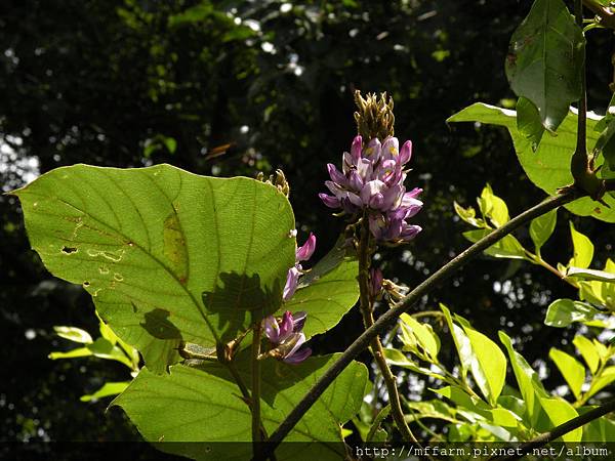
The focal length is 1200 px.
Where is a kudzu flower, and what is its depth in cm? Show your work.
Pixel: (376, 187)
Edge pixels: (353, 140), (407, 240)
Apparent size = √((407 - 353)² + (240 - 140)²) = 114 px
Physical size ≈ 5.2 cm
Distance from the camera = focal length × physical size / apparent size = 1200 × 5.2 / 114 = 54.7 cm
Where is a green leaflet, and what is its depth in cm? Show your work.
Pixel: (163, 249)
Edge pixels: (26, 216), (284, 280)
Apparent size = √((284 - 26)² + (280 - 216)²) = 266 px
Physical size ≈ 10.9 cm
Distance from the camera = focal length × physical size / apparent size = 1200 × 10.9 / 266 = 49.2 cm
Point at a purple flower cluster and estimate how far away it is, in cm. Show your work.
Pixel: (289, 322)
Edge pixels: (283, 360), (310, 233)
Apparent size = √((310 - 283)² + (360 - 233)²) = 130 px
Physical size ≈ 5.5 cm
Distance from the camera = focal length × physical size / apparent size = 1200 × 5.5 / 130 = 50.8 cm
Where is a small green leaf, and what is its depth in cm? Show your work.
Pixel: (327, 291)
Edge pixels: (304, 333), (350, 249)
Apparent size = √((350 - 304)² + (333 - 249)²) = 96 px
Physical size ≈ 4.2 cm
Distance from the camera = focal length × physical size / apparent size = 1200 × 4.2 / 96 = 52.5 cm
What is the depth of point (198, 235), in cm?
49.0
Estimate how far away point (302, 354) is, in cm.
51.7
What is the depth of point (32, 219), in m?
0.48
